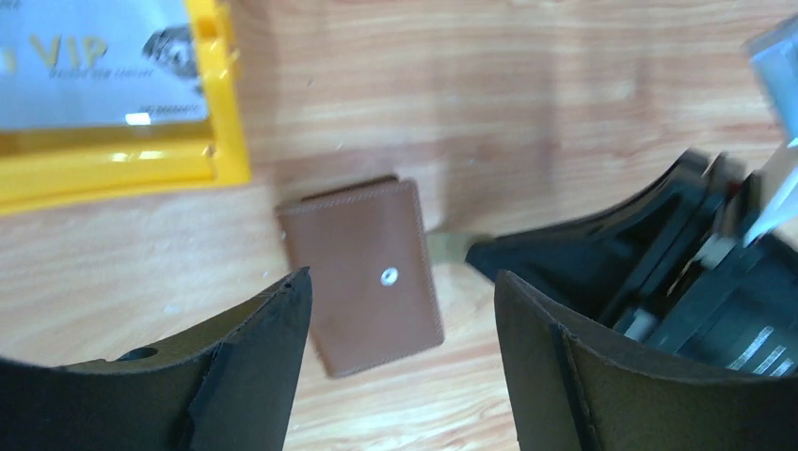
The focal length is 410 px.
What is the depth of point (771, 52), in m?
0.12
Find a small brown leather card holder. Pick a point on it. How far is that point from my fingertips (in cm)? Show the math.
Where the fingertips would meet: at (402, 277), depth ≈ 14.9 cm
Small brown leather card holder: at (353, 227), depth ≈ 23.1 cm
Ahead = object depth − fingertip depth = 23.1 − 14.9 = 8.2 cm
Right of the fingertips ≈ -2.9 cm
Down from the fingertips ≈ -1.8 cm
Total distance = √(ahead² + right² + down²) = √(8.2² + (-2.9)² + (-1.8)²) = 8.9 cm
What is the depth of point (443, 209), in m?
0.26
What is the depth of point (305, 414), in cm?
25.4
